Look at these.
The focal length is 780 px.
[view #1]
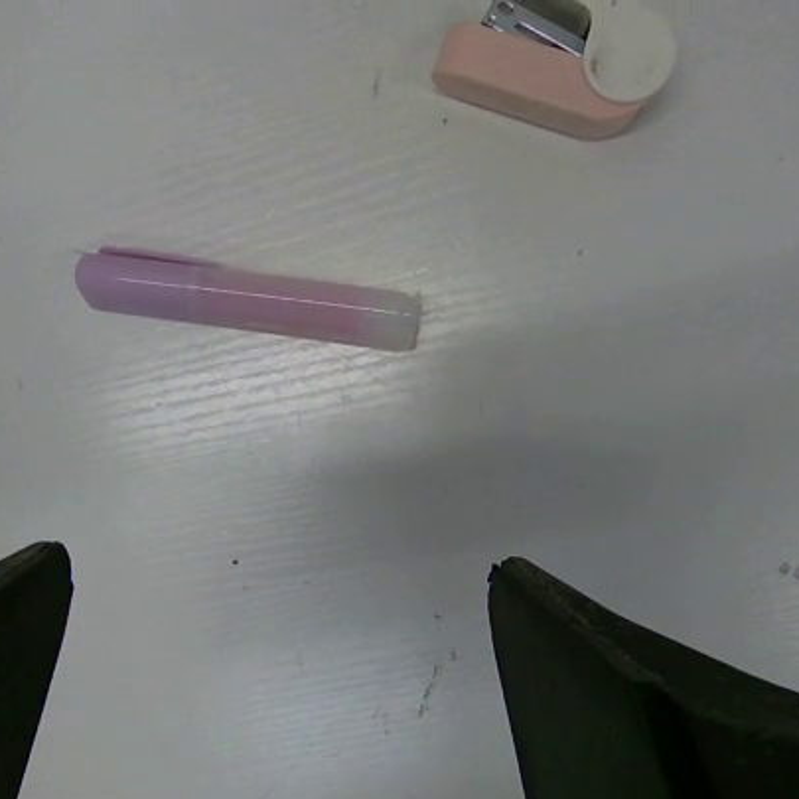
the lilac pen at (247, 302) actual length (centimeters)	11.8
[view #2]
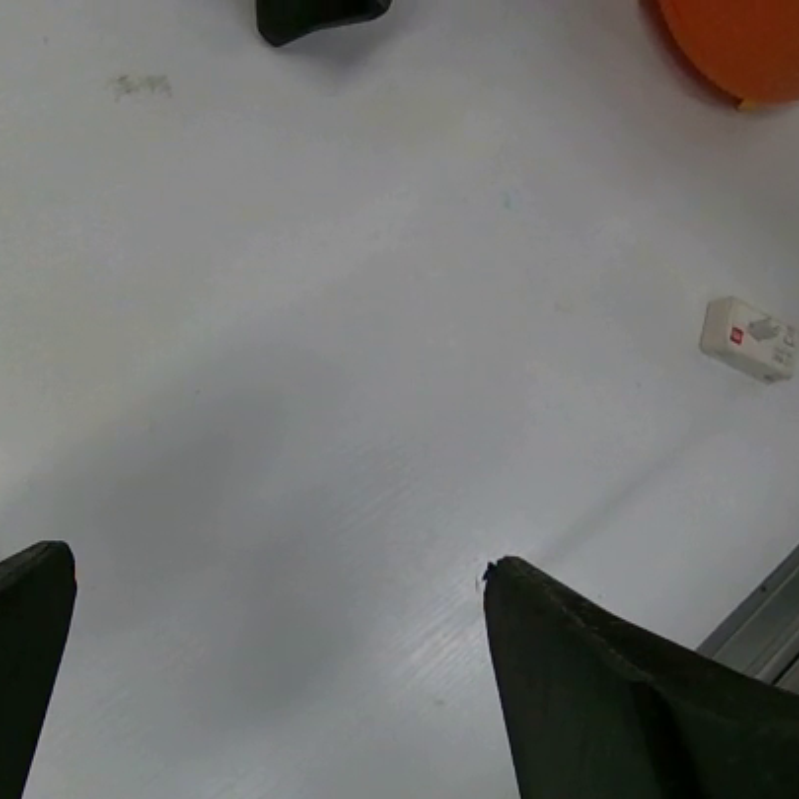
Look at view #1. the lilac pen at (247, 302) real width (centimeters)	2.0
